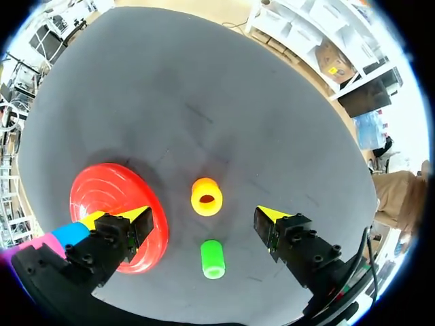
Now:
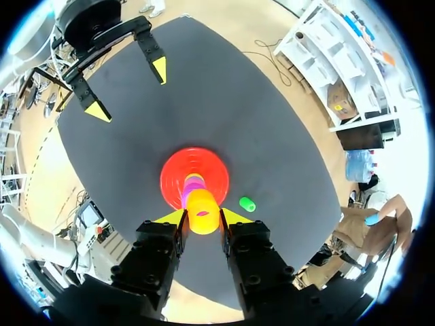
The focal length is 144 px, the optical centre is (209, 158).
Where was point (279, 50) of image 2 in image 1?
[251, 26]
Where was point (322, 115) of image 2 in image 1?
[318, 84]
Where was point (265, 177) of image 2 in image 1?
[247, 193]
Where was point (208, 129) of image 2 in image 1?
[113, 127]
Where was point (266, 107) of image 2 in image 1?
[217, 57]
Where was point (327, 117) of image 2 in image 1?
[324, 84]
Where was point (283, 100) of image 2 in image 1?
[249, 42]
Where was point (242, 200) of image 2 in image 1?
[203, 249]
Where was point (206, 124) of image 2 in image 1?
[111, 120]
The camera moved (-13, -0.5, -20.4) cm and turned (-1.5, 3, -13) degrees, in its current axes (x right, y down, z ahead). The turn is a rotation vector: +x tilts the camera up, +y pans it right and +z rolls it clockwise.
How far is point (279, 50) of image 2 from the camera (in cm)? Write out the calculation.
Same point in image 1: (251, 26)
Lens distortion: too large to triangulate
Depth ≈ 108.9 cm
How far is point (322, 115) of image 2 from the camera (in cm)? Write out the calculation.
Same point in image 1: (318, 84)
Lens distortion: too large to triangulate
Depth ≈ 122.6 cm
